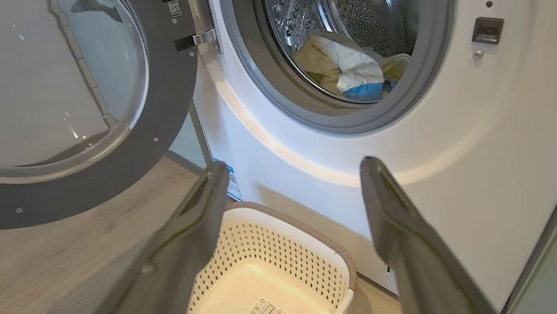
the latch socket seen at 487,30 distance from viewpoint: 254 millimetres
nearer the camera, the spot at 471,163 or the spot at 477,14: the spot at 477,14
distance from camera to the spot at 14,57: 367 millimetres
